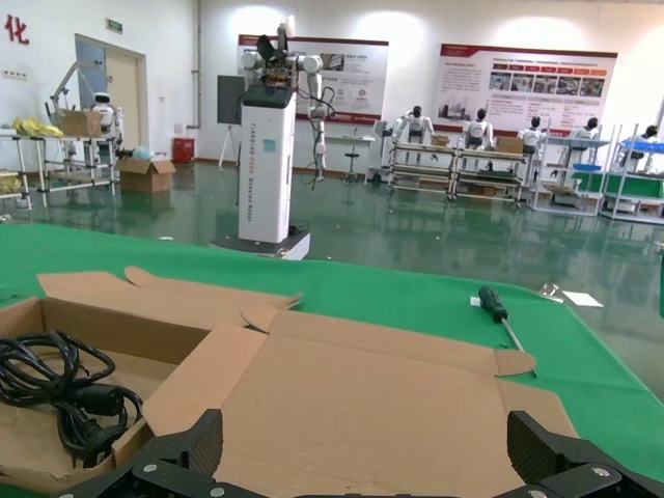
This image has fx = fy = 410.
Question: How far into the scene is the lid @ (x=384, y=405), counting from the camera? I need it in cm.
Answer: 34.0 cm

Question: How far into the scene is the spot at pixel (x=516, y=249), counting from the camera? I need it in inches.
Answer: 153.8 in

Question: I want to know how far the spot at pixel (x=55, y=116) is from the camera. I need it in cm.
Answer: 503.7 cm

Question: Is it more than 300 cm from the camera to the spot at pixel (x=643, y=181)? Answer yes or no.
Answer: yes

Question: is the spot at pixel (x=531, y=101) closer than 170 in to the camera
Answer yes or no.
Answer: no

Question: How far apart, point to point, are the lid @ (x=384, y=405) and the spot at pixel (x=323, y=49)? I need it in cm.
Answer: 692.5 cm

